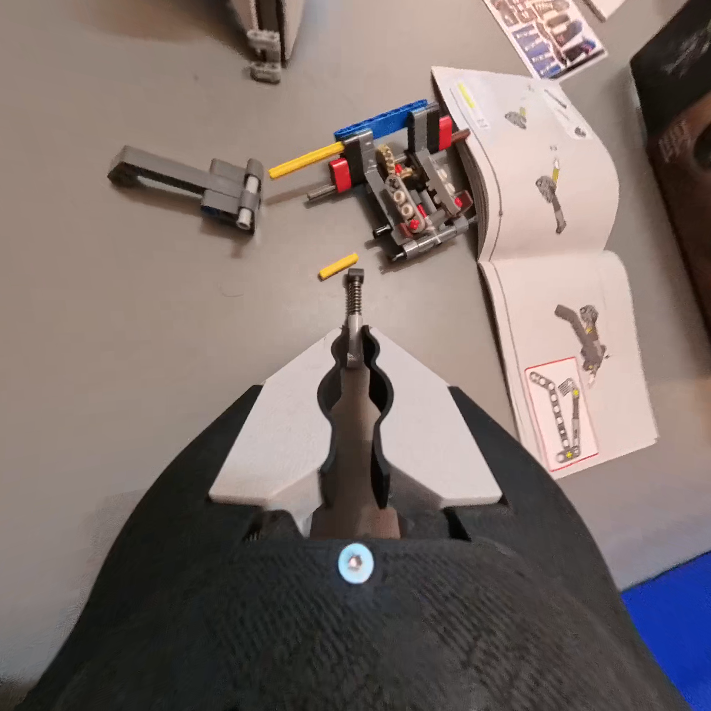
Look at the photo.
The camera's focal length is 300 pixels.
nearer to lens (the surface at (457,73) / the surface at (45,189))	The surface at (45,189).
sensor-to-surface at (38,3) distance	14cm.
the surface at (533,354) or the surface at (36,640) in front	The surface at (36,640).
